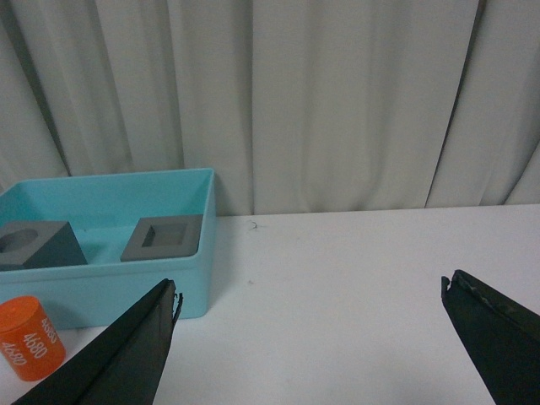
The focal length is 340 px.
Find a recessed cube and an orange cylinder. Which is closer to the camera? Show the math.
Recessed cube: pixel (158, 236), depth ≈ 44.6 cm
Orange cylinder: pixel (32, 349), depth ≈ 33.2 cm
Compare the depths: 33.2 < 44.6
Closer to the camera: orange cylinder
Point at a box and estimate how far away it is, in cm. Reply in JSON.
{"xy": [83, 295], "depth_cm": 37.6}
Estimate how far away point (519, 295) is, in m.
0.442
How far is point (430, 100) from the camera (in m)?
0.500
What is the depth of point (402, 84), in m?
0.491
